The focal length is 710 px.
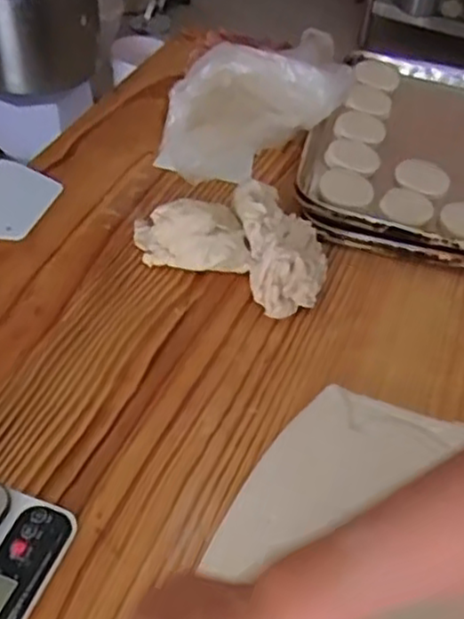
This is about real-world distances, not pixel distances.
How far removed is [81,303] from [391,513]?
47.1cm

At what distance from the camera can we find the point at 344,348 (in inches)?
29.09

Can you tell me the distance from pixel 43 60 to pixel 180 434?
1.056 metres

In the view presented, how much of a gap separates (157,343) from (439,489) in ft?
1.355

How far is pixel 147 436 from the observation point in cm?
66.2

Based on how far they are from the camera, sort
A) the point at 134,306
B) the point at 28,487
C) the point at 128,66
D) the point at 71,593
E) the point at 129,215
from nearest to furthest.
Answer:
1. the point at 71,593
2. the point at 28,487
3. the point at 134,306
4. the point at 129,215
5. the point at 128,66

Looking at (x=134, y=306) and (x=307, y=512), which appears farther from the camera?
(x=134, y=306)

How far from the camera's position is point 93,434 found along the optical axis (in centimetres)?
66.0

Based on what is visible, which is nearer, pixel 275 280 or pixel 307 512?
pixel 307 512

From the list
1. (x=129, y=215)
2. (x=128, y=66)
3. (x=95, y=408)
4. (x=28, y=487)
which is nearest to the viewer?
(x=28, y=487)

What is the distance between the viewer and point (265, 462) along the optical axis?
2.094 ft

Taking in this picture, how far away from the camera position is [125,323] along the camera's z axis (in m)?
0.746

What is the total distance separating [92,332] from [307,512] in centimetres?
28.3

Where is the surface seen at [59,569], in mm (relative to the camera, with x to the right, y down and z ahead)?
(-134, 203, 557)

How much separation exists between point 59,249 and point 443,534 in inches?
22.30

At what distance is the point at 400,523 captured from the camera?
1.205 ft

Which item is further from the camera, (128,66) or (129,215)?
(128,66)

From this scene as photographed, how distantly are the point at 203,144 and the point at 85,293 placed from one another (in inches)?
10.14

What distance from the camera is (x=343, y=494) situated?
0.631m

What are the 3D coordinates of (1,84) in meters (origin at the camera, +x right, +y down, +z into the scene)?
(-0.480, -0.469, 1.519)

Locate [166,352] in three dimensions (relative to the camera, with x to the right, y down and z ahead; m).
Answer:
(-0.066, 0.044, 0.725)

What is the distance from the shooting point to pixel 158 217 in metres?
0.776

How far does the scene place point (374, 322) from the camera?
0.745 metres
